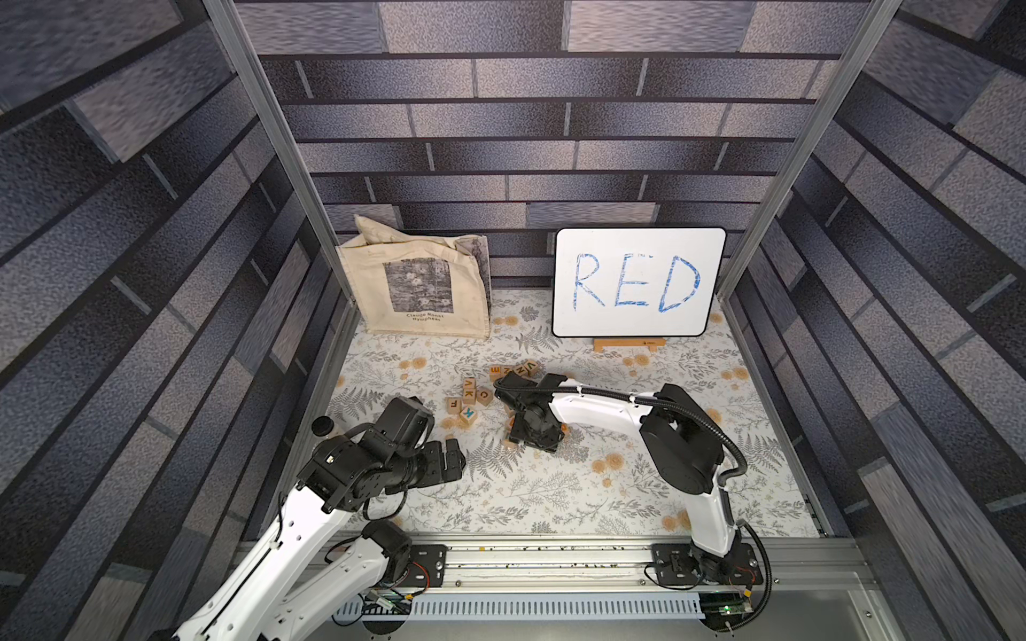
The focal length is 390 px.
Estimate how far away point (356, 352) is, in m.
1.09
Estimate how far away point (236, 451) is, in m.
0.76
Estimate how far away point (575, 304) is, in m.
1.01
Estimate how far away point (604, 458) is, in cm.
89.5
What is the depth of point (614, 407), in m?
0.57
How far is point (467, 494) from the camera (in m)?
0.84
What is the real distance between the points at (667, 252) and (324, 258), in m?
0.94
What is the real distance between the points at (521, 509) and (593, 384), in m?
0.36
